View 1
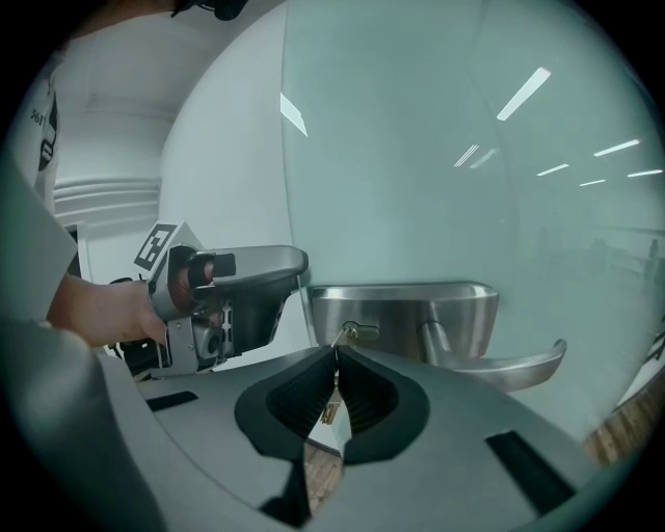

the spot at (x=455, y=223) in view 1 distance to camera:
115mm
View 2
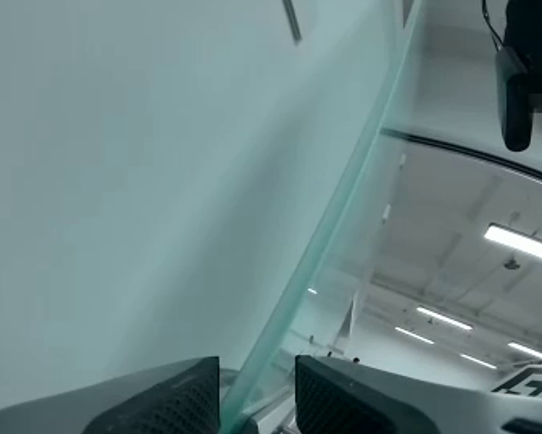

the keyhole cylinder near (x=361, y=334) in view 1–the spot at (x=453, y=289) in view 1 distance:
94mm
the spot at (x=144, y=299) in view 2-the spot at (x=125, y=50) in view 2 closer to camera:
the spot at (x=125, y=50) in view 2
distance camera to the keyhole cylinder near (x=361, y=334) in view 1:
147mm
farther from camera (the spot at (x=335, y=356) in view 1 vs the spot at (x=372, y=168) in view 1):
the spot at (x=372, y=168) in view 1
